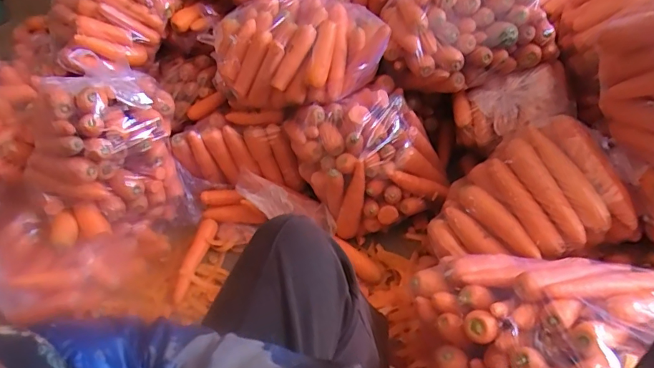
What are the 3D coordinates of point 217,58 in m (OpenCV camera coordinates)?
(-0.266, -0.306, 1.130)

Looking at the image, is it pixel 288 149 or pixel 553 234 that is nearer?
pixel 553 234

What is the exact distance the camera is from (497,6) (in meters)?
1.004

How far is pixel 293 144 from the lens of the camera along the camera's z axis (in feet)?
3.734

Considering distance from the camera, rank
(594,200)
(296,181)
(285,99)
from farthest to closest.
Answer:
(296,181)
(285,99)
(594,200)

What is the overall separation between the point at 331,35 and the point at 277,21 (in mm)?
142

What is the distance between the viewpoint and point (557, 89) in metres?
1.057

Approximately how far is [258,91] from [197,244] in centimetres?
40.5

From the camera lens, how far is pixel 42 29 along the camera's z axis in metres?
1.295

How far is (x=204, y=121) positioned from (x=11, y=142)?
427 mm

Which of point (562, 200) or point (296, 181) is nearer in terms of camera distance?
point (562, 200)

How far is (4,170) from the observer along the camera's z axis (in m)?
1.047

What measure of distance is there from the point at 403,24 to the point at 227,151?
1.806ft

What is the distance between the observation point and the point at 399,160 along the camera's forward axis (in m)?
1.071

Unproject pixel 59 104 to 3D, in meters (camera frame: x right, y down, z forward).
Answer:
(-0.560, -0.167, 0.969)

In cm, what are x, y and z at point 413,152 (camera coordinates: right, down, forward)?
(19.8, -7.3, 106.2)

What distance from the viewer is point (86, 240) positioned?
1079 millimetres

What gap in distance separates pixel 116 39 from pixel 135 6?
108mm

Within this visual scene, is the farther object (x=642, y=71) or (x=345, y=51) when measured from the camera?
(x=345, y=51)

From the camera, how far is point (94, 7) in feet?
3.829

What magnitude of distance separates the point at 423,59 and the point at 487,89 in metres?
0.197

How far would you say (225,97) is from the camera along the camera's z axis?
4.154 feet

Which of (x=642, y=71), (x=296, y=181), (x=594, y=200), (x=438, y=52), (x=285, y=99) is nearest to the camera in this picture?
(x=642, y=71)
